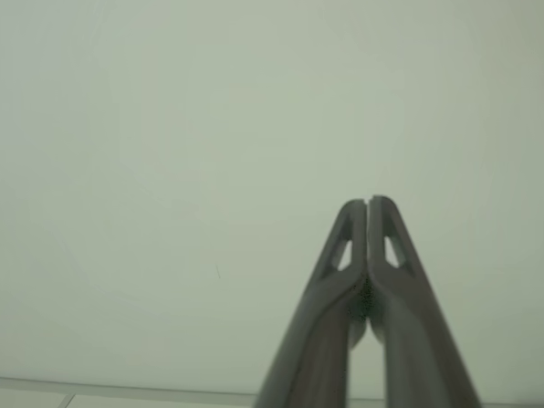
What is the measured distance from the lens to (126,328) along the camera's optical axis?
101.9cm

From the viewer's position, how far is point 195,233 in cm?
87.6

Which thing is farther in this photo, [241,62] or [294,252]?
[294,252]

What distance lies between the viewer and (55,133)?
0.833 metres

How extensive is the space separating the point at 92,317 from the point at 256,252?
0.411 metres

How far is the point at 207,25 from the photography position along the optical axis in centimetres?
70.1

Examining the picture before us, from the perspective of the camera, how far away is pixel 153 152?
2.670 feet

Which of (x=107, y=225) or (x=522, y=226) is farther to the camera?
(x=107, y=225)

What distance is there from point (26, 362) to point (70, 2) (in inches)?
32.77

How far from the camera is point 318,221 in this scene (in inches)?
31.95

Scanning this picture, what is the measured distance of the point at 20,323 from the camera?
107.2 cm

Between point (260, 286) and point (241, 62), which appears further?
point (260, 286)

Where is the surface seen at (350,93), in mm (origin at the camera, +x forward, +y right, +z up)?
(706, 125, 173)

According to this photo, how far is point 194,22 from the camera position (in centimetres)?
70.4

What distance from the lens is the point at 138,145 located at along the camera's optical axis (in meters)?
0.812

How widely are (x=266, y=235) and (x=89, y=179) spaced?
0.324m

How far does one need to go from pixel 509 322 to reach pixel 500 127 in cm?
40.7

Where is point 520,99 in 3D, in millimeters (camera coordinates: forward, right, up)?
(653, 382, 163)

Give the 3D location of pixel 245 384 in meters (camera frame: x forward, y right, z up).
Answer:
(1.030, -0.058, -0.414)

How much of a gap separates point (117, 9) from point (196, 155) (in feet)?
0.784

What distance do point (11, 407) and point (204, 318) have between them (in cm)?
55.7
